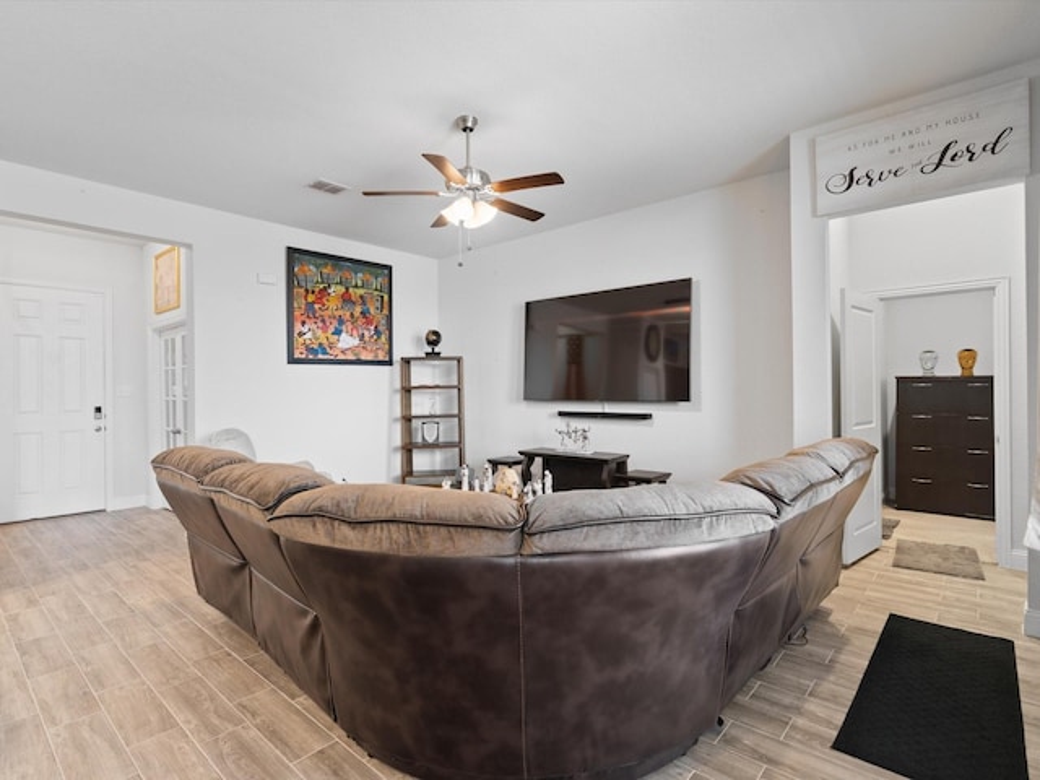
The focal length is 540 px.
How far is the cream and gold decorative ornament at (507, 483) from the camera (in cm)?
324.4
